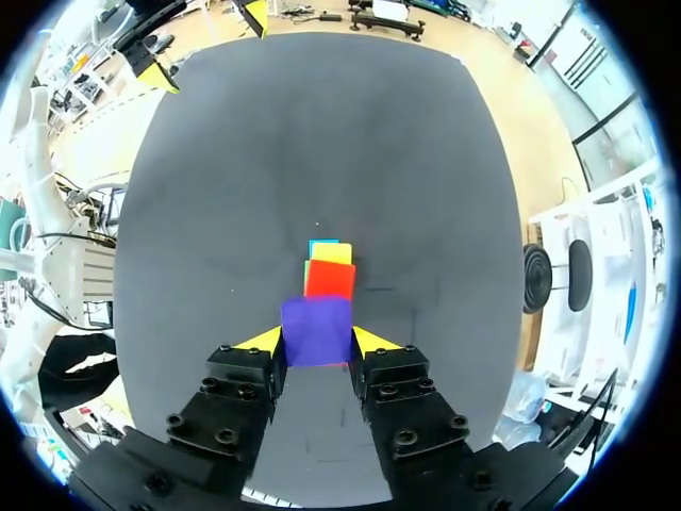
What is the depth value of the point at x=415, y=270 (meters)?
0.259 meters
Camera-to-point at x=205, y=287 range (meters)?
0.251 meters
I want to know how far the point at x=233, y=220 is from the camera. (Unit: meters)
0.264 meters
